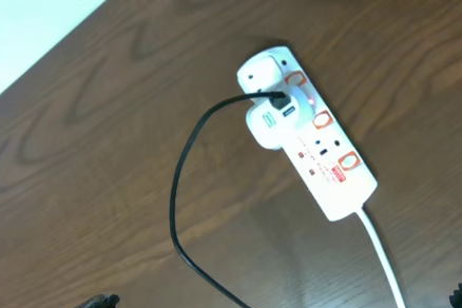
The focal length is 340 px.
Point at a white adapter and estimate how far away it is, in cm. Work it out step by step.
Position in the image: (293, 124)
Opposite edges: (249, 59), (351, 212)
Size in the image = √((351 − 249)² + (212 − 59)²) = 184 px
Real size ≈ 20.8 cm
Depth = focal length × real size ÷ size in the image = 340 × 20.8 ÷ 184 = 38.4 cm
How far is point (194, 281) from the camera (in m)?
0.44
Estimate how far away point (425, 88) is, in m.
0.37
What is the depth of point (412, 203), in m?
0.38
